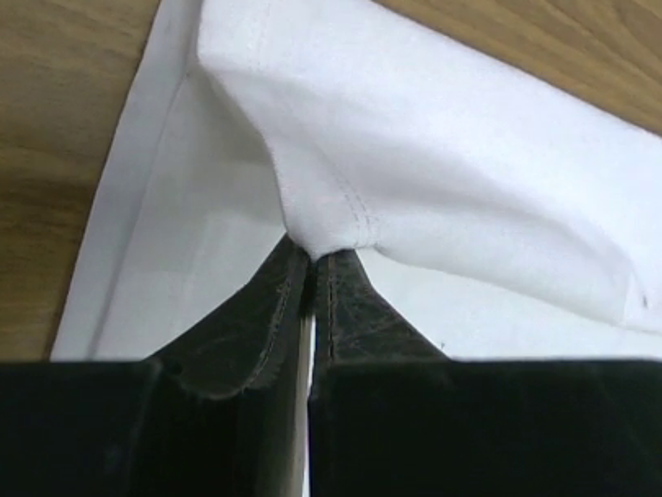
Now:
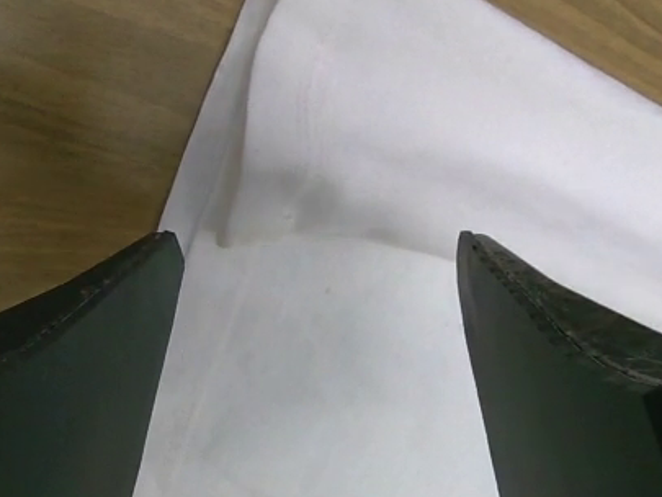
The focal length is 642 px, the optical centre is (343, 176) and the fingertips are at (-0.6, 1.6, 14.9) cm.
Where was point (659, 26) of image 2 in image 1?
[572, 13]
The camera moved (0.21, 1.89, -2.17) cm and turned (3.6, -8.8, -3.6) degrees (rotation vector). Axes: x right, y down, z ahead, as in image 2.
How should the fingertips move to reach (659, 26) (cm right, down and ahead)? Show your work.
In image 1: (572, 13)
Lens distortion: small
Without the rotation = (572, 13) rotated by (-3.6, 8.8, 3.6) degrees = (696, 64)
Disparity in y = 64 - 26 = 38 px
Pixels from centre = 64 - 176 = -112 px
Depth = (focal length * move down - pixels from centre * move ahead) / disparity = (642 * 1.89 - (-112) * (-2.17)) / 38 = (1213.38 - 243.04) / 38 = 970.34 / 38 = 25.5 cm
Right of the camera ≈ 12.8 cm
Down from the camera ≈ -6.0 cm
From the fingertips = (right, down, depth) - fingertips = (12.8, -6.0, 25.5) - (-0.6, 1.6, 14.9) = (13.4, -7.6, 10.6) cm
Between the fingers? no
